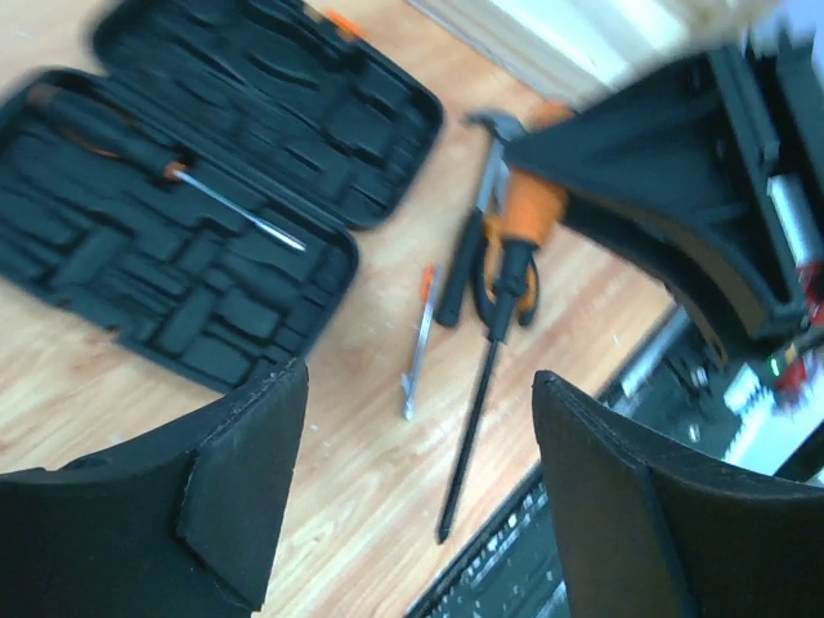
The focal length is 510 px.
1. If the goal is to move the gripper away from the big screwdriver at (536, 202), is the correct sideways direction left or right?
left
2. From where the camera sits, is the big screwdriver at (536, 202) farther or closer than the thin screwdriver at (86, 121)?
closer
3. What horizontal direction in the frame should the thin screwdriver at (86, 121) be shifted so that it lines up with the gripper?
right
